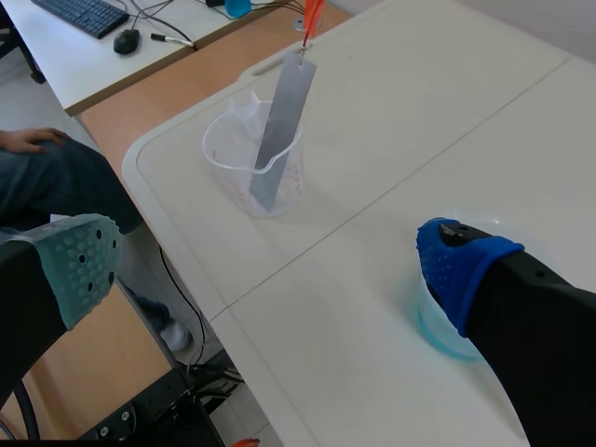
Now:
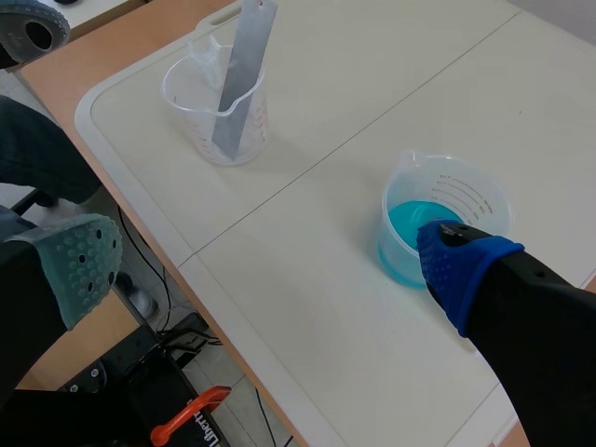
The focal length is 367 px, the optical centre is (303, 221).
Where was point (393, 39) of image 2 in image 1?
[433, 88]
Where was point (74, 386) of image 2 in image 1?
[105, 429]
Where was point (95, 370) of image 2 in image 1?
[126, 412]
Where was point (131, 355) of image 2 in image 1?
[161, 399]
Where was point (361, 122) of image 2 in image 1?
[400, 174]
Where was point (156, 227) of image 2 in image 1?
[191, 278]
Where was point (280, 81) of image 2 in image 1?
[318, 131]
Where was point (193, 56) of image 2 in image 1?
[233, 112]
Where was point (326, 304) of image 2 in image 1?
[360, 369]
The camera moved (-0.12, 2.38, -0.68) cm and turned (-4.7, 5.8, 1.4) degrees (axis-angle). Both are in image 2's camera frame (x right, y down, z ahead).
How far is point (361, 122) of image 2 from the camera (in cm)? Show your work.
Same point in image 1: (400, 174)
Lens distortion: small
Corrected for the turn = (400, 174) rotated by (4.7, -5.8, -1.4) degrees = (361, 142)
Disparity in y = 142 - 122 = 20 px
Pixels from centre = 142 - 221 = -79 px
Depth = (focal length * move down - pixels from centre * move ahead) / disparity = (367 * 2.38 - (-79) * (-0.68)) / 20 = (873.46 - 53.72) / 20 = 819.74 / 20 = 41.0 cm
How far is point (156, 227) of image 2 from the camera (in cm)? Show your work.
Same point in image 1: (191, 278)
Lens distortion: small
Corrected for the turn = (191, 278) rotated by (4.7, -5.8, -1.4) degrees = (151, 252)
Disparity in y = 252 - 227 = 25 px
Pixels from centre = 252 - 221 = 31 px
Depth = (focal length * move down - pixels from centre * move ahead) / disparity = (367 * 2.38 - 31 * (-0.68)) / 25 = (873.46 - (-21.08)) / 25 = 894.54 / 25 = 35.8 cm
